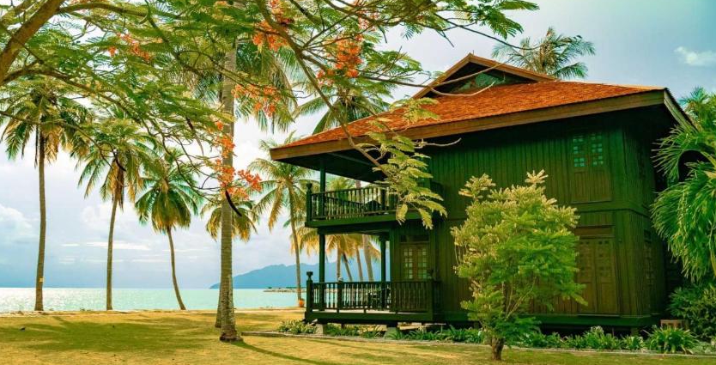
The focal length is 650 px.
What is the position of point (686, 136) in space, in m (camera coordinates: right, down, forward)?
(7.43, -1.05, 15.10)

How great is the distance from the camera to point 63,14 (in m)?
7.78

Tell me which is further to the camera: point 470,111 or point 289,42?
point 470,111

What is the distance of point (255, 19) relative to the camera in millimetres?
6992

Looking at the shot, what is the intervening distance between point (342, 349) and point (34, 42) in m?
9.20

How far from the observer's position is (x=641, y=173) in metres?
17.2

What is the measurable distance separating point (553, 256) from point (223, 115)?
6170 millimetres

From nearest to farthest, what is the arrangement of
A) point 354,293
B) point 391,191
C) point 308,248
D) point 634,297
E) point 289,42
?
point 289,42
point 391,191
point 634,297
point 354,293
point 308,248

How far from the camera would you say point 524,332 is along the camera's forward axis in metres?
11.7

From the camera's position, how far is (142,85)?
8.12m

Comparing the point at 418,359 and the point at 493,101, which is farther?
the point at 493,101

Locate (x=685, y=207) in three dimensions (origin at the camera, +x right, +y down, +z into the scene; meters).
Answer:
(7.06, 0.54, 14.36)

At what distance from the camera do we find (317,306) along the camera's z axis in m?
18.4

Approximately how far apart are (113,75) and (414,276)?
12.3 m

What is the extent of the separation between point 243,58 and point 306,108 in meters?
9.59

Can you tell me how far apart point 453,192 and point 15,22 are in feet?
40.5

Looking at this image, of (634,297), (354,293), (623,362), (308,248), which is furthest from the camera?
(308,248)

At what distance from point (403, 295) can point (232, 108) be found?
23.4 ft

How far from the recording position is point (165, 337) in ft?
55.8

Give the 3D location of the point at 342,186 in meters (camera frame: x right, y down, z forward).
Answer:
(-0.99, 0.28, 42.13)

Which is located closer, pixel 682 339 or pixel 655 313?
pixel 682 339

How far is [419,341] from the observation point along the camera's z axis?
15748mm

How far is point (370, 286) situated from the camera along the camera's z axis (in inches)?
707
